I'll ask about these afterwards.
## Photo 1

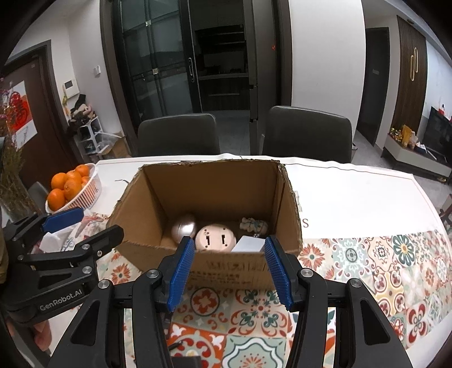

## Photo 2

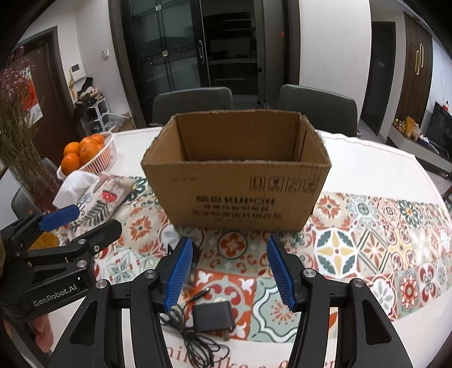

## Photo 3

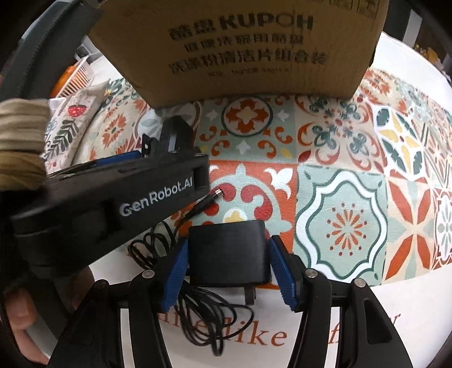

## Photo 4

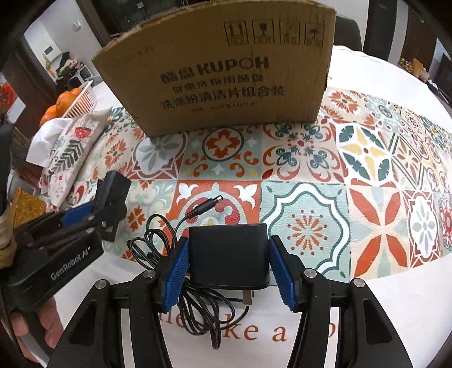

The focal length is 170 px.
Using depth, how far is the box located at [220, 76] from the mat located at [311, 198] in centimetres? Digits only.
14.5
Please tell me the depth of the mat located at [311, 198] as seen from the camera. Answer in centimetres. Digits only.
15.6
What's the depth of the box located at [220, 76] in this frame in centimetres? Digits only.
13.7
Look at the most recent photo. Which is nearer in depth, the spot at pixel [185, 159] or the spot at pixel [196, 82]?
spot at pixel [196, 82]
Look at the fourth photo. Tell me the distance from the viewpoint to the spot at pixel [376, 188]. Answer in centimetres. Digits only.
14.3
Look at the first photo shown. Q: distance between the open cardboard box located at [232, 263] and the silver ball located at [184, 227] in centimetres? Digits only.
16.8
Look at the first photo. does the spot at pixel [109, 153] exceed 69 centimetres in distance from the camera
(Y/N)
Y.
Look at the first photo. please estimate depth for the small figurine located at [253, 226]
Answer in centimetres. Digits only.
31.6
